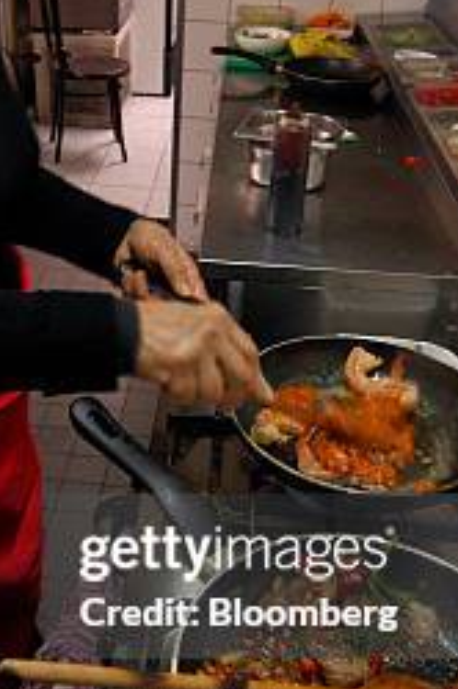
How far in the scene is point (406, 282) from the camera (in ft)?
5.55

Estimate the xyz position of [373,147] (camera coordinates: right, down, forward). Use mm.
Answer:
(374, -516, 2367)

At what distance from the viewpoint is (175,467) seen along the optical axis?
1132 millimetres

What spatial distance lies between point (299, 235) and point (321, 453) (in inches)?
33.4

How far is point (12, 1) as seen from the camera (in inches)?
190

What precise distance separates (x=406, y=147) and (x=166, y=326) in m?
1.62

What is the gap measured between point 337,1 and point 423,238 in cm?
174

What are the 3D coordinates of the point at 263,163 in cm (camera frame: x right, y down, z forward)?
(8, -41, 206)

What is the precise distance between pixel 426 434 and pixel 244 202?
0.94 m

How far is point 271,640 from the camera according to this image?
0.86m

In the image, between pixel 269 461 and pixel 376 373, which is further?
pixel 376 373

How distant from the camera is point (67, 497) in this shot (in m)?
2.42

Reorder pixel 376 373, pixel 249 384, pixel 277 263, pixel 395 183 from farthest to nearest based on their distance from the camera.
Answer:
pixel 395 183 → pixel 277 263 → pixel 376 373 → pixel 249 384

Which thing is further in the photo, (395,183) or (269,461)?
(395,183)

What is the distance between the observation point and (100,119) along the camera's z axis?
5221 mm

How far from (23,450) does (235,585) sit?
650 millimetres

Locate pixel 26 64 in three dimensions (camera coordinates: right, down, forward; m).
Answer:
(-1.16, -1.60, 5.06)

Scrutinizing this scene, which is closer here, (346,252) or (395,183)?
(346,252)

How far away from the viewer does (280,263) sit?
67.5 inches

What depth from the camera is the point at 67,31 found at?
16.3 ft

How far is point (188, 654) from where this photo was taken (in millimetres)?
809

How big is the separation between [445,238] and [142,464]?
44.0 inches

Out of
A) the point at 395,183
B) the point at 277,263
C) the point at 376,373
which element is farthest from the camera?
the point at 395,183
